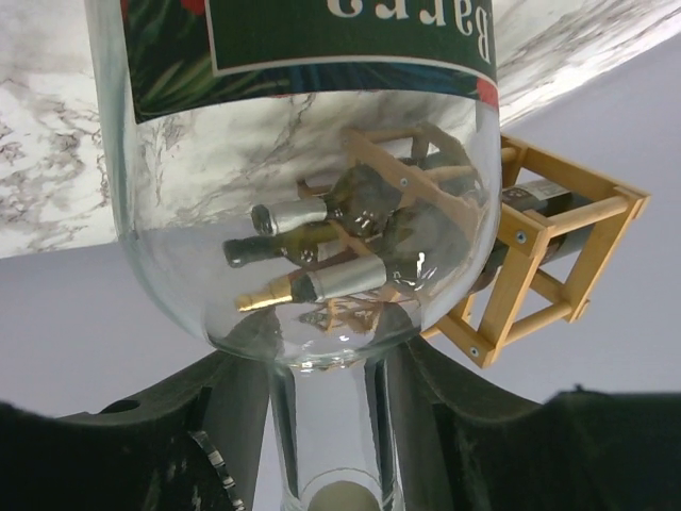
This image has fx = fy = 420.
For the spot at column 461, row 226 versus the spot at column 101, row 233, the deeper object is the spot at column 101, row 233.
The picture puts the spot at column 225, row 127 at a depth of 0.079 m.
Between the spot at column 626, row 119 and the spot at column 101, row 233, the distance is 0.678 m.
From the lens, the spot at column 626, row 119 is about 0.527 m away.
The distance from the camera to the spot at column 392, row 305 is 0.094 m.
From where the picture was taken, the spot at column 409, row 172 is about 0.089 m away.
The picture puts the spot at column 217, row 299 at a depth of 0.092 m.
